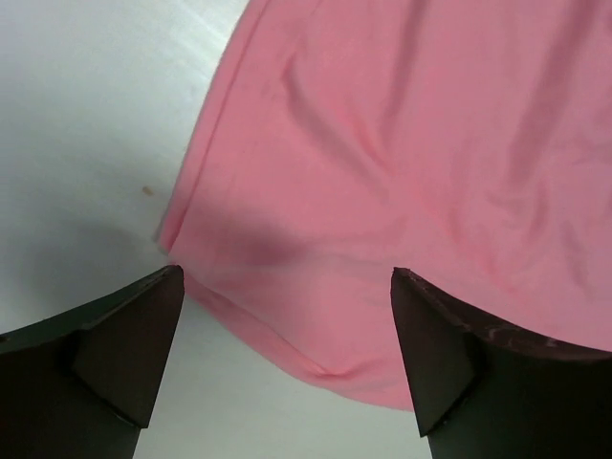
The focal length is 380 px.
**Question:** Work out which of the point at (420, 289) and the point at (175, 202) is closer to the camera.
**Answer:** the point at (420, 289)

**Question:** Are the camera and the point at (464, 192) separated by more than 20 cm?
**Answer:** yes

**Question:** Tell me the distance between the camera and the point at (273, 432).
**Answer:** 27.0 cm

**Question:** What's the depth to the point at (249, 41)?
**Answer:** 19.1 cm

**Question:** Estimate the true distance between the point at (249, 41) and the point at (420, 289).
**Answer:** 15.1 cm

**Question:** So is the point at (185, 24) further from the camera than 40 cm, would you say?
**Answer:** no

